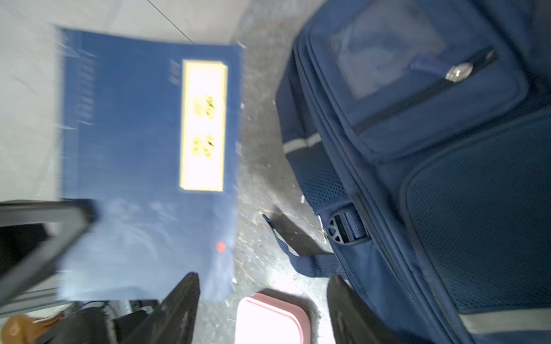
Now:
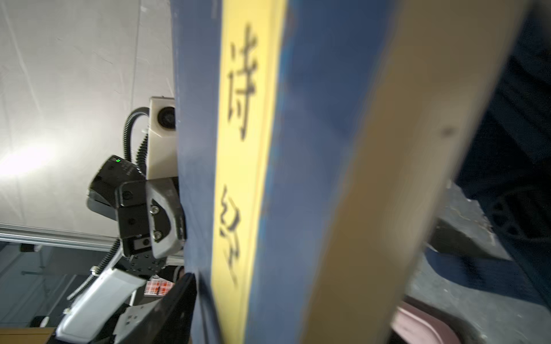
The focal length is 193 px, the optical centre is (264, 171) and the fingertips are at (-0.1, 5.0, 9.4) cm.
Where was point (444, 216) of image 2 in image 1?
[300, 224]
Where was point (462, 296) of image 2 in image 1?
[309, 283]
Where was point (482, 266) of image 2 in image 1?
[320, 260]
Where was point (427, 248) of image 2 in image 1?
[289, 251]
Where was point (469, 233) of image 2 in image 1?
[313, 236]
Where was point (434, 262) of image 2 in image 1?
[294, 262]
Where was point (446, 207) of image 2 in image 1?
[301, 217]
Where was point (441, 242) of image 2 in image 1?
[298, 245]
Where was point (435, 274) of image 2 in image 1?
[294, 271]
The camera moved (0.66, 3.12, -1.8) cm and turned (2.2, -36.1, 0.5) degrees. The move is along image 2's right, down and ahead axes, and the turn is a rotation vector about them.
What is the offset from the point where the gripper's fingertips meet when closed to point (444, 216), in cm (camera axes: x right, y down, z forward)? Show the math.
In image 1: (300, 224)
Lens distortion: small
Without the rotation = (300, 224) rotated by (-2.2, 36.1, -0.5) degrees = (472, 256)
Shift in y = 256 - 216 = 40 px
Pixels from centre = 256 - 171 = 85 px
Depth = (focal length × move down - pixels from centre × move ahead) / shift = (193 × 3.12 - 85 × (-1.8)) / 40 = (602.16 - (-153)) / 40 = 755.16 / 40 = 18.9 cm
Right of the camera ≈ 17.8 cm
Down from the camera ≈ 4.1 cm
Offset = (right, down, depth) - fingertips = (17.8, 4.1, 18.9) - (-0.1, 5.0, 9.4) = (17.9, -0.9, 9.5) cm
Would closing now pinch that exact spot? no
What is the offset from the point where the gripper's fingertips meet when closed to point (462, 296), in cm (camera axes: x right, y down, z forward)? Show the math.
In image 1: (309, 283)
Lens distortion: small
Without the rotation = (309, 283) rotated by (-2.2, 36.1, -0.5) degrees = (495, 352)
Shift in y = 352 - 296 = 56 px
Pixels from centre = 352 - 171 = 181 px
Depth = (focal length × move down - pixels from centre × move ahead) / shift = (193 × 3.12 - 181 × (-1.8)) / 56 = (602.16 - (-325.8)) / 56 = 927.96 / 56 = 16.6 cm
Right of the camera ≈ 17.1 cm
Down from the camera ≈ 10.1 cm
Offset = (right, down, depth) - fingertips = (17.1, 10.1, 16.6) - (-0.1, 5.0, 9.4) = (17.2, 5.1, 7.2) cm
Would closing now pinch that exact spot? no
